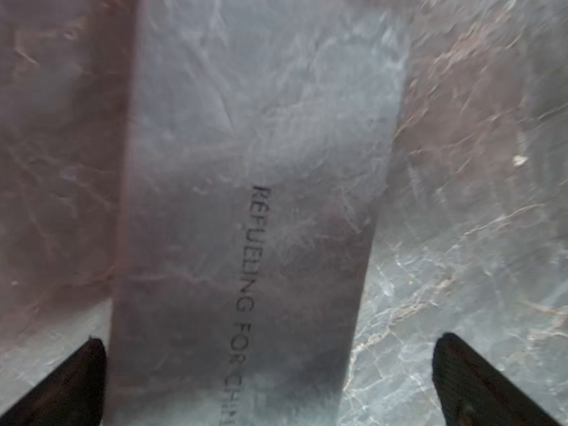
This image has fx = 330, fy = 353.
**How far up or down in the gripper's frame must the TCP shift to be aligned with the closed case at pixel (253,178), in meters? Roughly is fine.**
0.05 m up

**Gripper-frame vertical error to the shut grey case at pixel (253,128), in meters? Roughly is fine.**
0.06 m up

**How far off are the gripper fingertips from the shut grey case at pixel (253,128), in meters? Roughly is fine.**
approximately 0.06 m

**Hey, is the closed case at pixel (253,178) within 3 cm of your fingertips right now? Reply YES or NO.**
NO

